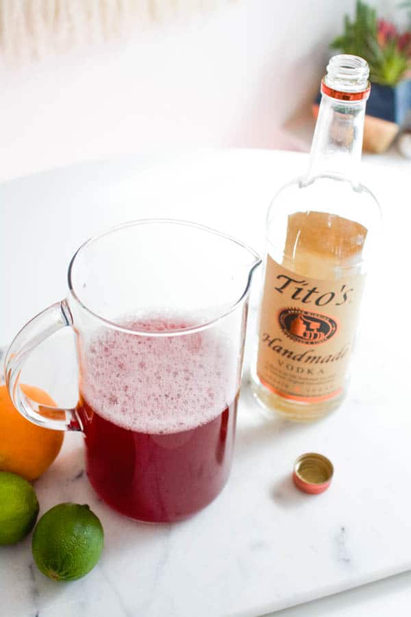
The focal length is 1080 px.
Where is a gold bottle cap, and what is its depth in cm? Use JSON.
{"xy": [312, 473], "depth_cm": 77.1}
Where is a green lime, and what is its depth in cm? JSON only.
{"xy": [67, 541], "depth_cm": 66.7}
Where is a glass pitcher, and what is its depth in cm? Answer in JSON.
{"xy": [151, 363], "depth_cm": 68.8}
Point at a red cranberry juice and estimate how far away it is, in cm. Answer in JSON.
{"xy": [158, 419], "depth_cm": 67.2}
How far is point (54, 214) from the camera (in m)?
1.012
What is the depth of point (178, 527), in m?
0.729
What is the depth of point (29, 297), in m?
0.910
